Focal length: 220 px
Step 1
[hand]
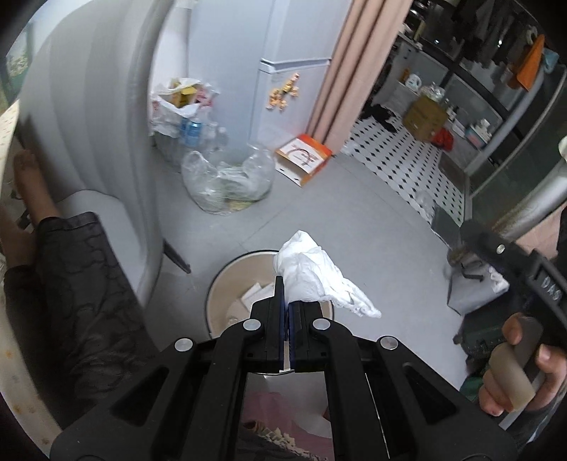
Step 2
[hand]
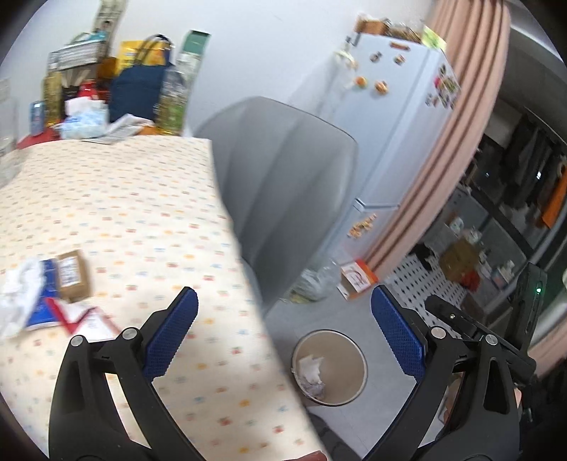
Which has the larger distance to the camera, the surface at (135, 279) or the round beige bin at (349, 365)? the round beige bin at (349, 365)
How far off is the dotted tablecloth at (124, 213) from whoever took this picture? ~24.9 cm
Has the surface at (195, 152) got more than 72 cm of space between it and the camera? no
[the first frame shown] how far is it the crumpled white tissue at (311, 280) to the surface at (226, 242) ~78.8 cm
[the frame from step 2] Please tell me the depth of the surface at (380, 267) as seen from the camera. ~137.1 cm
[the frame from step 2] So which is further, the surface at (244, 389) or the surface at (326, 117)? the surface at (326, 117)
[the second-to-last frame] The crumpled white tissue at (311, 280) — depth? ~11.7 cm
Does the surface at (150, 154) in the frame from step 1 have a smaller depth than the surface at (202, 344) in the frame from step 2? no
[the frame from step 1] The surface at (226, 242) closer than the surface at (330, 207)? yes
